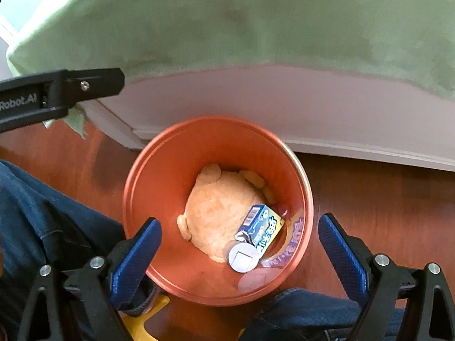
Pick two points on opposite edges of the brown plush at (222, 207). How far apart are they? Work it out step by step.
True size ≈ 11.3 cm
Edge pixels: (194, 184), (241, 223)
Apparent size = √((241 - 194)² + (223 - 184)²) = 61 px
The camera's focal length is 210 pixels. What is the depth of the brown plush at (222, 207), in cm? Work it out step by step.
Depth = focal length × true size / apparent size = 210 × 11.3 / 61 = 38.9 cm
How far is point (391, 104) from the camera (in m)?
0.227
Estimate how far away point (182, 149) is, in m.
0.316
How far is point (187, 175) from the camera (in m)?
0.379
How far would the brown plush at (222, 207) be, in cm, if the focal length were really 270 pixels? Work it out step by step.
Depth = focal length × true size / apparent size = 270 × 11.3 / 61 = 50.0 cm
